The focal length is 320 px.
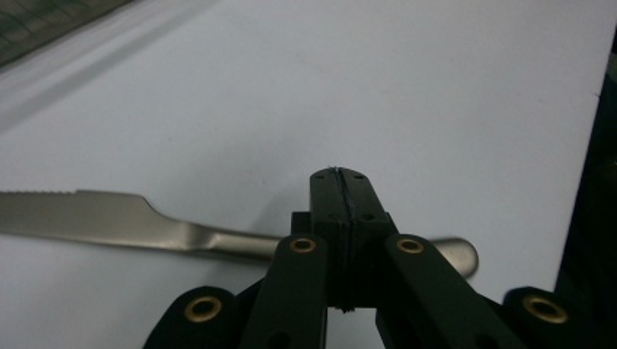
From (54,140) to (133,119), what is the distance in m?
0.032

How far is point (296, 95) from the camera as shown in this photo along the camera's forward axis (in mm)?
166

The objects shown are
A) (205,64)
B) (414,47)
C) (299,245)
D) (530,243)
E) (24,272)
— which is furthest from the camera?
(414,47)

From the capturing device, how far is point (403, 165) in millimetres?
153

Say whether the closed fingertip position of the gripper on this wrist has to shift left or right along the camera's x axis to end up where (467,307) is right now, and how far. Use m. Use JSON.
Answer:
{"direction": "right", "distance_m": 0.017}

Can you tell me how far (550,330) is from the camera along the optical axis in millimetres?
50

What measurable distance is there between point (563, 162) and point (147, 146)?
0.211m

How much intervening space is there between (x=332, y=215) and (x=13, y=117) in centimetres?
15.2

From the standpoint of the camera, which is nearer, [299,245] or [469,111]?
[299,245]

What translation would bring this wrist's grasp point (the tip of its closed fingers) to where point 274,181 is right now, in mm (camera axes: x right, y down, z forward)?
(-25, -5, 26)

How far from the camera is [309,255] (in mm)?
68

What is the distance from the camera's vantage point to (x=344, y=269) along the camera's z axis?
0.255 ft

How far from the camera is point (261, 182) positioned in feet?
0.455

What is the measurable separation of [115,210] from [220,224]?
0.135 feet

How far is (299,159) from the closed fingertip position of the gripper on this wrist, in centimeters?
3.9

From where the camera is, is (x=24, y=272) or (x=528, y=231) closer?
(x=24, y=272)

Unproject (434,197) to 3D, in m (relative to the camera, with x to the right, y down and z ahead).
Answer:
(0.058, 0.010, 0.147)

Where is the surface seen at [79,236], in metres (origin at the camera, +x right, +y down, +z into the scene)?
(-0.086, 0.023, 0.117)

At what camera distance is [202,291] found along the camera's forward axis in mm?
59

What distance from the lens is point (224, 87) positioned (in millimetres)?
162

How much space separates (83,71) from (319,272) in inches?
6.43

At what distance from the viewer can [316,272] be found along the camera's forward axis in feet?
0.204

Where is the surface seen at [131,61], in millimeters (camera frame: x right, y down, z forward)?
(-92, -59, 163)

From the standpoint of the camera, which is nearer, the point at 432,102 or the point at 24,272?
the point at 24,272

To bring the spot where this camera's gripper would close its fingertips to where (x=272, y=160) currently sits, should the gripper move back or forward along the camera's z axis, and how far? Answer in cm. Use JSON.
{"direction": "forward", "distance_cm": 3.1}

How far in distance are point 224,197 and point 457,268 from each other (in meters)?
0.101

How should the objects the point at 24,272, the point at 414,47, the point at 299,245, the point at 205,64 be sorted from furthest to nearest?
the point at 414,47 → the point at 205,64 → the point at 24,272 → the point at 299,245
